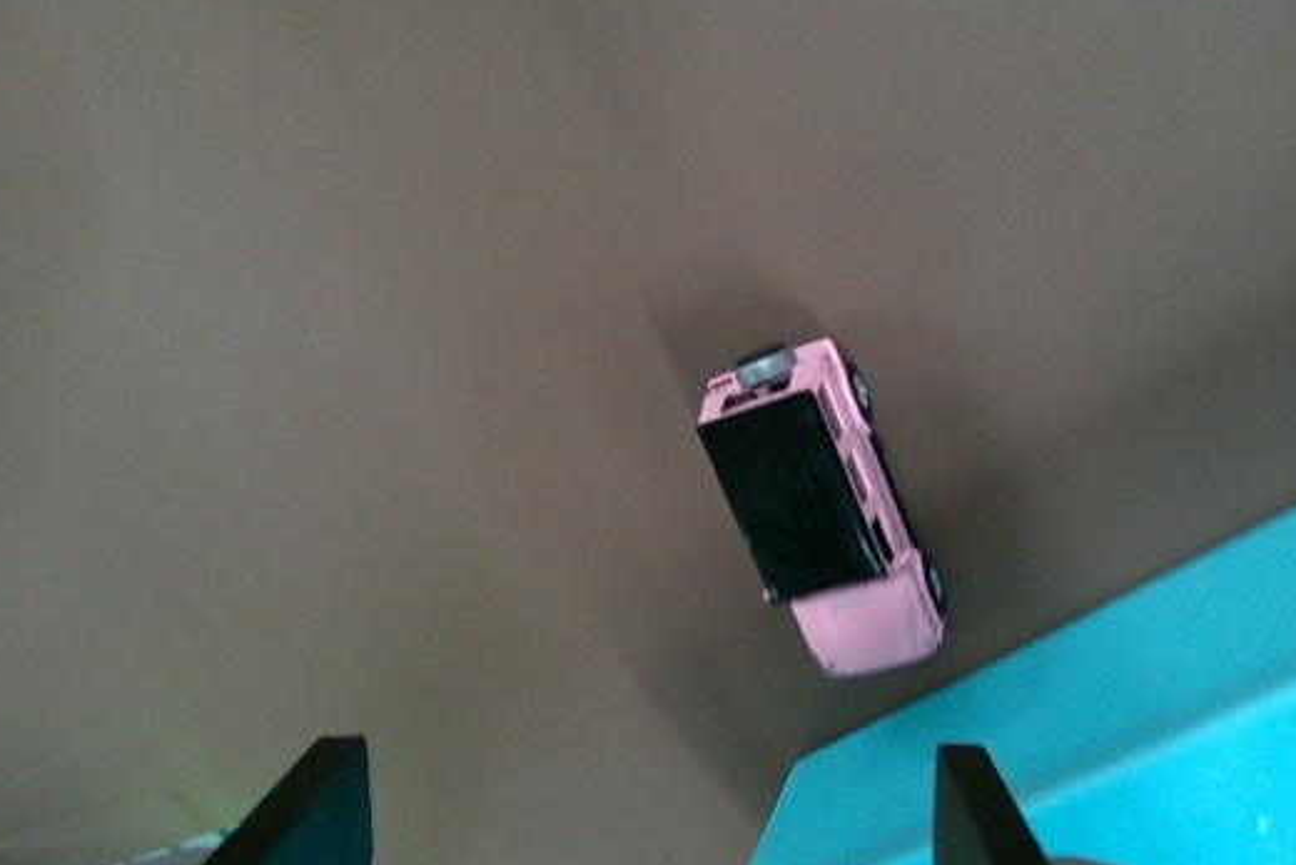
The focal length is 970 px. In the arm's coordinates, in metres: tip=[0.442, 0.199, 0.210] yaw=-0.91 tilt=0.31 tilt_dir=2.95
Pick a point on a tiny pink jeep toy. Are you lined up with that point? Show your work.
Tiny pink jeep toy: at (786, 420)
Where the gripper would land: (805, 439)
Gap right in the picture ≈ -0.006 m
Gap up in the picture ≈ 0.006 m
Picture right, in the arm's axes = (cos(yaw), sin(yaw)) = (cos(-0.91), sin(-0.91)) = (0.614, -0.790)
Picture up, in the arm's axes = (-sin(yaw), cos(yaw)) = (0.790, 0.614)
Move = gap right · picture right + gap up · picture up = -0.006 · (0.614, -0.790) + 0.006 · (0.790, 0.614) = (0.001, 0.008) m
Target = tip + move = (0.442, 0.199) + (0.001, 0.008) = (0.443, 0.207) m
Length of the move = √(0.001² + 0.008²) = 0.008 m
Lined up (within 0.02 m)? 0.008 < 0.02, so yes
